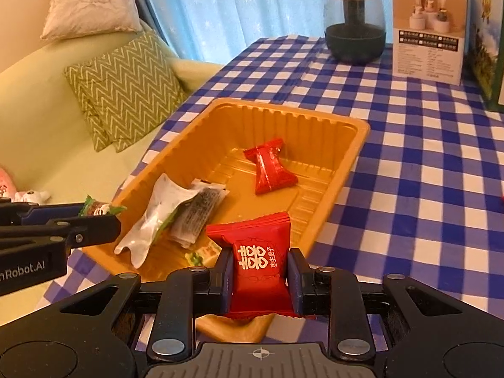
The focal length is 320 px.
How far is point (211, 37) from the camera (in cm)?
121.9
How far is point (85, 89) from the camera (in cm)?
103.7
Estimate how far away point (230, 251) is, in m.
0.128
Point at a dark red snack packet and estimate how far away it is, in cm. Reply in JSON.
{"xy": [272, 176], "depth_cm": 36.3}
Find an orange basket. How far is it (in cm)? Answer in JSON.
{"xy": [321, 149], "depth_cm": 37.5}
